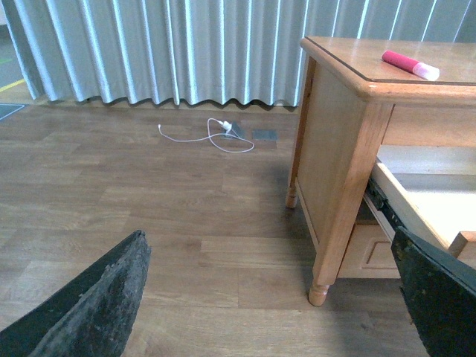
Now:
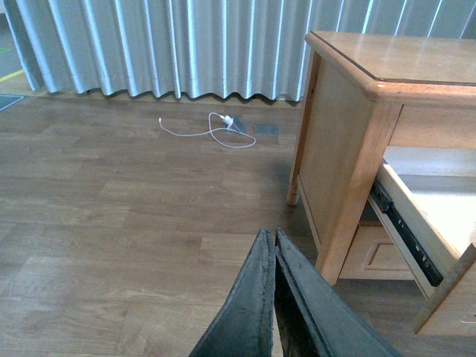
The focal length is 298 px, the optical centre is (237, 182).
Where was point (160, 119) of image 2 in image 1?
[159, 125]
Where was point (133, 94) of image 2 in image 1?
[132, 101]
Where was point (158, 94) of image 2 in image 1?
[157, 101]
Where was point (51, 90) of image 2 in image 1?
[52, 98]
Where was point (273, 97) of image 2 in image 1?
[271, 103]
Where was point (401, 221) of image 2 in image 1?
[394, 216]
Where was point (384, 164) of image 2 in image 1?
[378, 163]
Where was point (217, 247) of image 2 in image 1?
[217, 249]
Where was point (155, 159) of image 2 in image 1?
[154, 164]
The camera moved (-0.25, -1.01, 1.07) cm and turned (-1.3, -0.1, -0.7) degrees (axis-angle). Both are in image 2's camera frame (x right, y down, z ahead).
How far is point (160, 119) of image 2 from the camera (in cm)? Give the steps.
Same point in image 1: (159, 125)
Lens distortion: small
Without the rotation = (159, 125) rotated by (1.3, 0.1, 0.7) degrees = (160, 117)
Disparity in y = 117 - 119 = -2 px, too small to triangulate
Depth by eye ~ 148.5 cm
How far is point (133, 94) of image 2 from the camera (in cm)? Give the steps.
Same point in image 1: (132, 101)
Lens distortion: small
Without the rotation = (132, 101) rotated by (1.3, 0.1, 0.7) degrees = (133, 92)
Disparity in y = 92 - 94 = -2 px, too small to triangulate
Depth by eye ~ 163.8 cm
